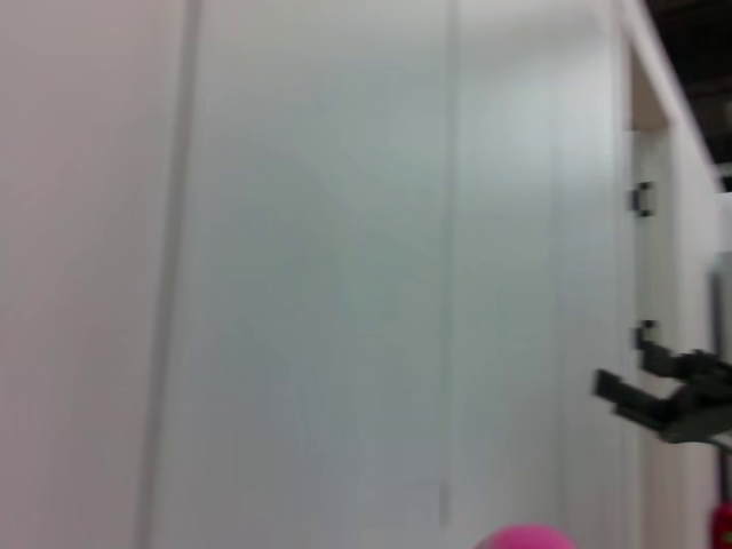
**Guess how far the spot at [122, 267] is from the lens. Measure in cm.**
roughly 24.1 cm

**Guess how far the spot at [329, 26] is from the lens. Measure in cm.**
roughly 33.7 cm

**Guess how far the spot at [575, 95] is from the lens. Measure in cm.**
roughly 61.6 cm

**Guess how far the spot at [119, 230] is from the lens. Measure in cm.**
roughly 24.1 cm

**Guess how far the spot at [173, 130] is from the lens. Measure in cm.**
roughly 26.1 cm

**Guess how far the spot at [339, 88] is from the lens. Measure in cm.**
roughly 34.1 cm

